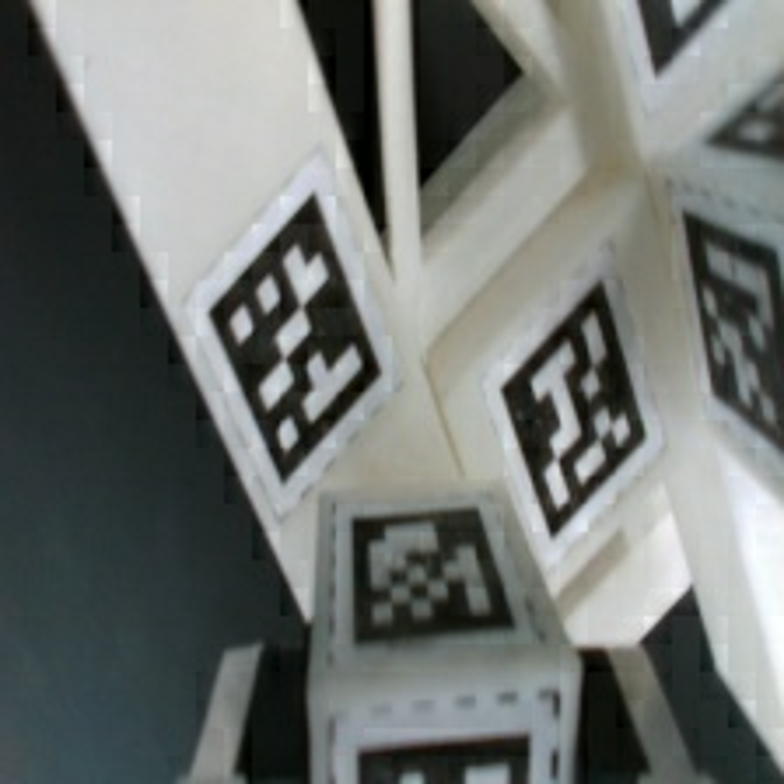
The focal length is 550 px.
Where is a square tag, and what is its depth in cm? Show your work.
Pixel: (288, 323)
Edges: (214, 364), (376, 308)
Apparent size = √((376 - 214)² + (364 - 308)²) = 171 px
Real size ≈ 2.6 cm
Distance from the camera = focal length × real size / apparent size = 550 × 2.6 / 171 = 8.4 cm
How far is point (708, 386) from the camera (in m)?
0.094
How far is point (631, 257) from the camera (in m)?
0.093
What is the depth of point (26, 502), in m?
0.184
